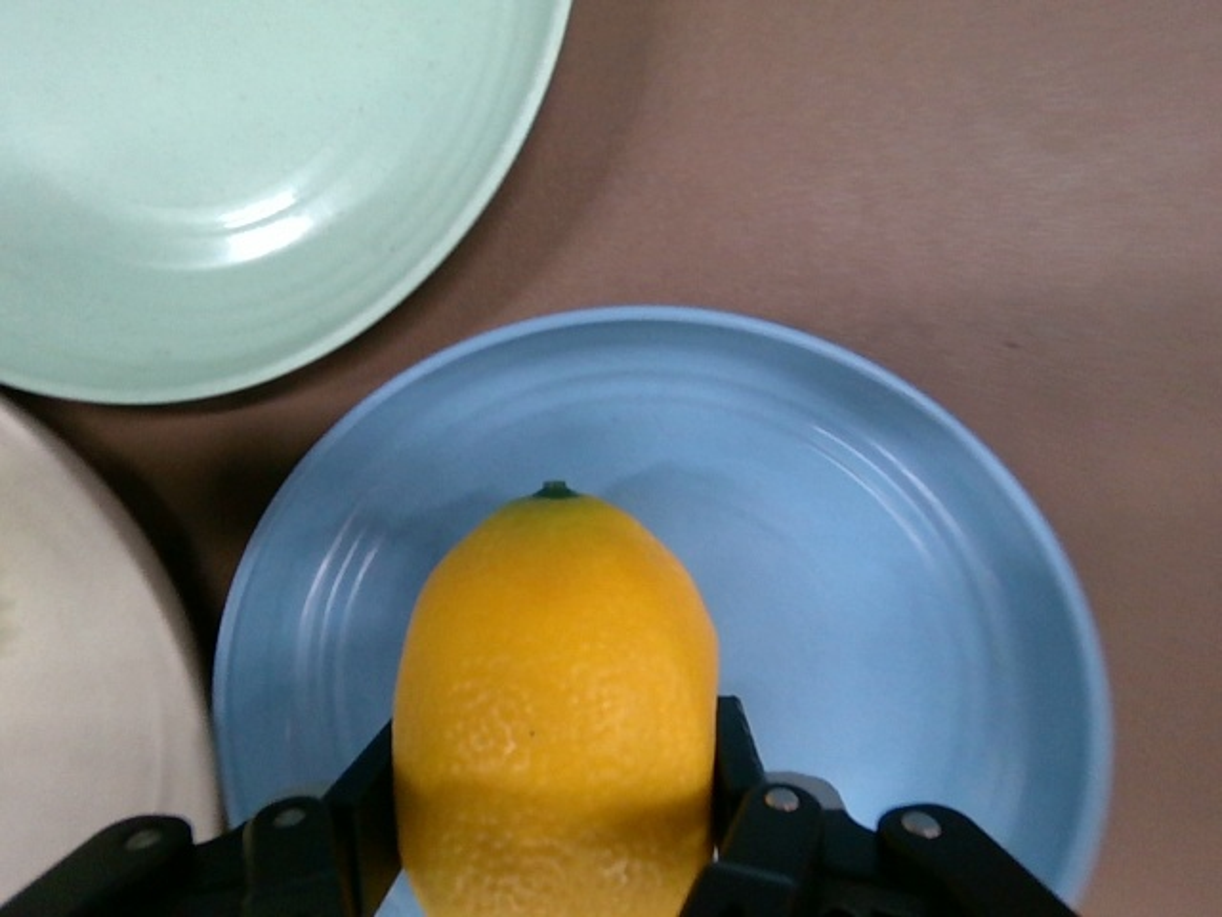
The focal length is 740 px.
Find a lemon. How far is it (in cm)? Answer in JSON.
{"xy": [554, 730], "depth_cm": 11.0}
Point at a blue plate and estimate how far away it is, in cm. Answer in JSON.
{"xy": [909, 644], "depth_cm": 17.0}
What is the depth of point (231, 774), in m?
0.17
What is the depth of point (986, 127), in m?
0.16
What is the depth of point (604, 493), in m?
0.17
